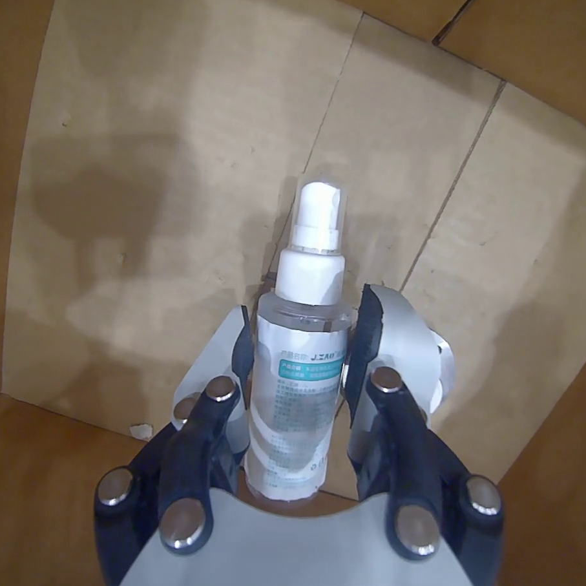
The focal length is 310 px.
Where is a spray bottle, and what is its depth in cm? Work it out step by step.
Position in the image: (305, 318)
Edges: (289, 501), (315, 181)
Size in the image = sqrt((315 - 289)^2 + (501 - 181)^2) = 321 px
Real size: about 12.3 cm
Depth = focal length * real size / size in the image = 310 * 12.3 / 321 = 11.9 cm
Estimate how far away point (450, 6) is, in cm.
8.9
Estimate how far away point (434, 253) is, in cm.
13.3
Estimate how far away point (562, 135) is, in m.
0.12
